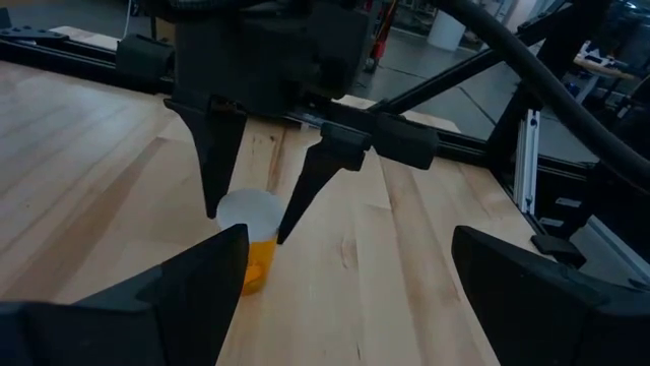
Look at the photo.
The along-axis distance from the fingertips to the white cap works out to 10 centimetres.
The white cap lies to the gripper's left.
